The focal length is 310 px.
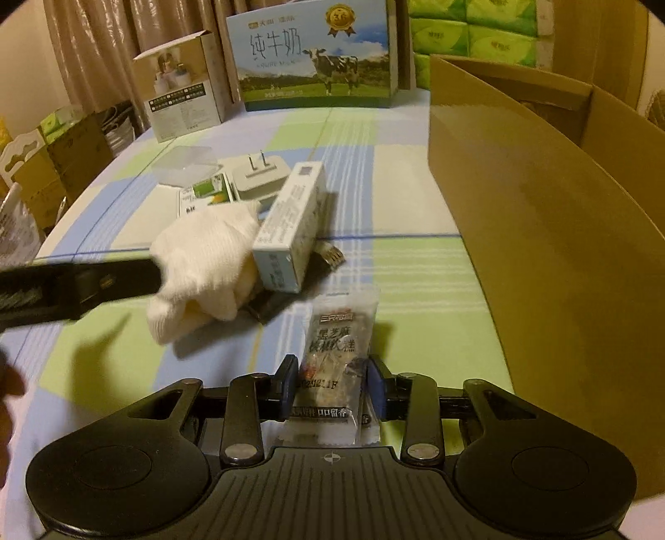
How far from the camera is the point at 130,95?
1056 millimetres

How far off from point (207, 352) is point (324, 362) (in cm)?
9.8

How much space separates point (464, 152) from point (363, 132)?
0.726 ft

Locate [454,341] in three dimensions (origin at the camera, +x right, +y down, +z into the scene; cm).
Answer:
(7.5, 3.3, 17.9)

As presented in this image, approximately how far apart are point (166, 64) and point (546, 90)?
1.768 feet

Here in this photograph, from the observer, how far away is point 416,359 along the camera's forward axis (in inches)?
6.85

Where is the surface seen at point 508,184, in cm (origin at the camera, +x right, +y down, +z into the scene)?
(9.2, -5.4, 13.7)

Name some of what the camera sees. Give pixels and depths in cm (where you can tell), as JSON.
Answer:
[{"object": "clear snack packet", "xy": [336, 353]}, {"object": "pale box", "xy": [290, 231], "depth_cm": 19.0}, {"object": "sock", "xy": [204, 266], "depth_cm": 17.0}, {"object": "white plug adapter", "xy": [258, 178], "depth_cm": 27.1}, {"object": "open cardboard box", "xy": [540, 199], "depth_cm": 10.9}, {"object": "milk carton box", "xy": [315, 57], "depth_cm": 39.3}]

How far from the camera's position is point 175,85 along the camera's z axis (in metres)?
0.394

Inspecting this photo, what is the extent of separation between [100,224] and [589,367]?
1.556ft

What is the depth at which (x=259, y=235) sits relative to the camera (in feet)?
0.627

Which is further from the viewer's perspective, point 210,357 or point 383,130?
point 383,130

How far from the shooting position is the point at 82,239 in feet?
1.002

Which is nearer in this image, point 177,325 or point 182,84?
point 177,325

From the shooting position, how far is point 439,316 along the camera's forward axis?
0.192 metres

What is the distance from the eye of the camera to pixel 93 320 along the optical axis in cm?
21.8

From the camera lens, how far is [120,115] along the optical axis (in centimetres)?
100.4

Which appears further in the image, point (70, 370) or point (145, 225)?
point (145, 225)
